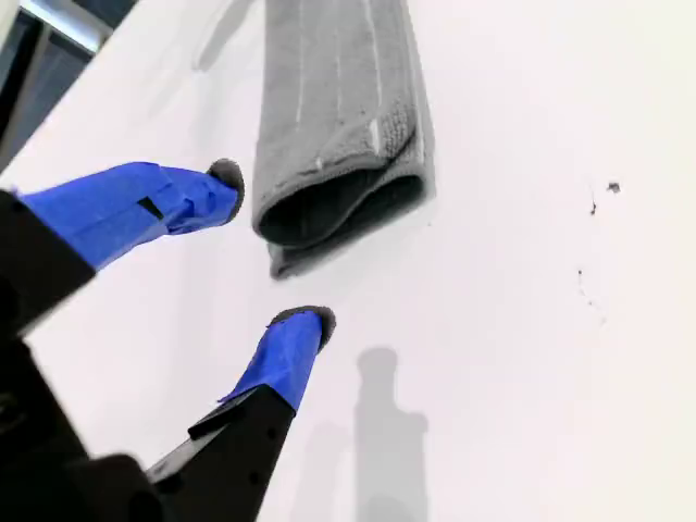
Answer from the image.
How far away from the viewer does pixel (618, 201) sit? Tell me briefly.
Approximately 15.1 centimetres.

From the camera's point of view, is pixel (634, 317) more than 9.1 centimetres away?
yes

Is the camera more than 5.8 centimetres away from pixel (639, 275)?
yes

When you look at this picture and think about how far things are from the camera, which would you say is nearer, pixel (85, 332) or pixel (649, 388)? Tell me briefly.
Pixel (649, 388), I think.

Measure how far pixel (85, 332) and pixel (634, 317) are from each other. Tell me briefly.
Roughly 33.3 centimetres.

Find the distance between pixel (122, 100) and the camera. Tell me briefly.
The depth is 45.5 centimetres.

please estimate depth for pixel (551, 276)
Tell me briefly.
15.6 centimetres, roughly.

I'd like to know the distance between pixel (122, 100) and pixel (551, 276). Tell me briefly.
43.4 centimetres

